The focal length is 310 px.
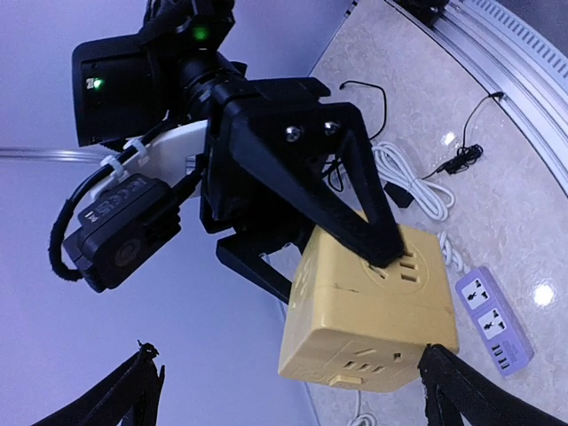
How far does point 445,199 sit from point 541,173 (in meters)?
0.164

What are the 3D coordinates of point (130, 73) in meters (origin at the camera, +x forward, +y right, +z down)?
(0.165, -0.096, -0.087)

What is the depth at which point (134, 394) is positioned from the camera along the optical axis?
7.7 cm

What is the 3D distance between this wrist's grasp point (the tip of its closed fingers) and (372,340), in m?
0.029

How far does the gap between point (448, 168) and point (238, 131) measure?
1.354 feet

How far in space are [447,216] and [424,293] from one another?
38.7 cm

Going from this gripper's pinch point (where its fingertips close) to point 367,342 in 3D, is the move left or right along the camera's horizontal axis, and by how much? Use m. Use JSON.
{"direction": "right", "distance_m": 0.026}

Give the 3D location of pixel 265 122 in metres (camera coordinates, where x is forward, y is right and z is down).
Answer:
(0.120, -0.007, -0.036)

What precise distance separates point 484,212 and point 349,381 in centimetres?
38.5

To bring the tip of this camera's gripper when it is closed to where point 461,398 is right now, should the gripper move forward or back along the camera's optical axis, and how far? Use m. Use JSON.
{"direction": "back", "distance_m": 0.029}

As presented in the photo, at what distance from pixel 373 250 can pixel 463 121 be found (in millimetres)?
422

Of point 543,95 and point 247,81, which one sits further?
point 543,95

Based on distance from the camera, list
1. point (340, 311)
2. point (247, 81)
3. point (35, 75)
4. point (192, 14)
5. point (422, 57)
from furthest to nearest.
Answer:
1. point (35, 75)
2. point (422, 57)
3. point (192, 14)
4. point (247, 81)
5. point (340, 311)

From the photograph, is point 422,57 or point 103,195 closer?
point 103,195

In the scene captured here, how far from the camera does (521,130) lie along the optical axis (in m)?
0.338

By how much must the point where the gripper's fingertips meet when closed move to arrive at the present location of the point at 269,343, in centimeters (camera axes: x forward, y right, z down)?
(70.3, -4.3, 30.0)

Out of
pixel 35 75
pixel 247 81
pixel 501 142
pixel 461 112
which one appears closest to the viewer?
pixel 247 81

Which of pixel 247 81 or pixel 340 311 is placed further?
pixel 247 81

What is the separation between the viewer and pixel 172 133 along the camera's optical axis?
14.2cm

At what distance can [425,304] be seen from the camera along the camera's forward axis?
0.347 ft

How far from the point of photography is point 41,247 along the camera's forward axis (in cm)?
63.3

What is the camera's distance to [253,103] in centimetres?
12.5

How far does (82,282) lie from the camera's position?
647 millimetres

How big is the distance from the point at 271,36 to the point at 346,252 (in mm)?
765

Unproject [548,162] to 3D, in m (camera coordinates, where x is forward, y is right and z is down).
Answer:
(0.304, 0.343, -0.066)

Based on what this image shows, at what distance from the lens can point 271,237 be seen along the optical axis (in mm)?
186

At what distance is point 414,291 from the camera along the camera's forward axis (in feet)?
0.357
